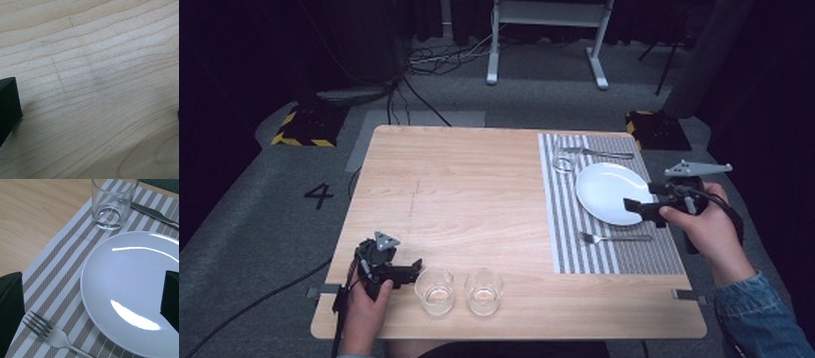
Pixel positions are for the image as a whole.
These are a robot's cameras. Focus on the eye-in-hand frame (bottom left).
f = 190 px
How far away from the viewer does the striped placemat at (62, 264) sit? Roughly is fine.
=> 12 inches.
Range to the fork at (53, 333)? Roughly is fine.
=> 10 inches.
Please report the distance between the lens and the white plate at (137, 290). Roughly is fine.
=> 12 inches.
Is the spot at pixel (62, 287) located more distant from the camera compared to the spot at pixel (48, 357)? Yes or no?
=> Yes.
